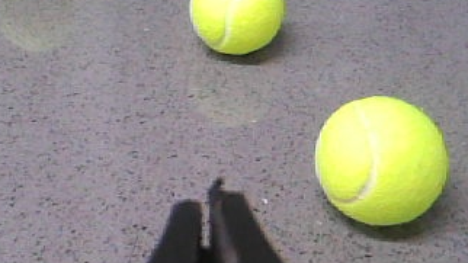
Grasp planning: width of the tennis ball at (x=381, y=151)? ~6.6 centimetres
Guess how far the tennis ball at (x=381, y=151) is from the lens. ~35.3 centimetres
